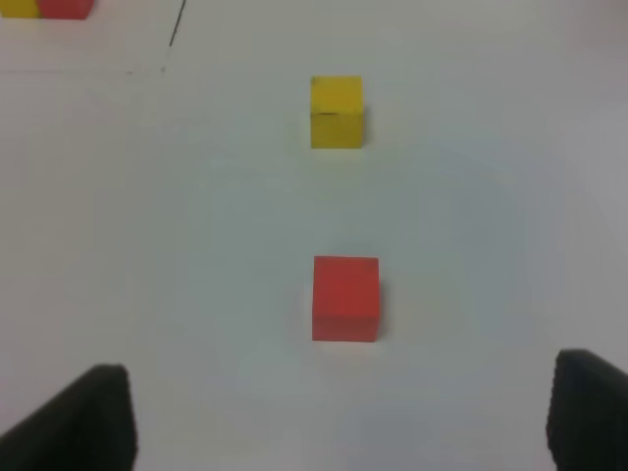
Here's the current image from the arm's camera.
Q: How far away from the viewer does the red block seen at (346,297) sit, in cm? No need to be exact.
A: 36 cm.
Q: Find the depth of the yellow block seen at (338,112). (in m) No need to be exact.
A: 0.45 m.
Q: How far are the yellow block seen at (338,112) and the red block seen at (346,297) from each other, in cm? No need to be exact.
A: 16 cm.
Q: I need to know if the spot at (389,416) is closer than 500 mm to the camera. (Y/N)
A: Y.
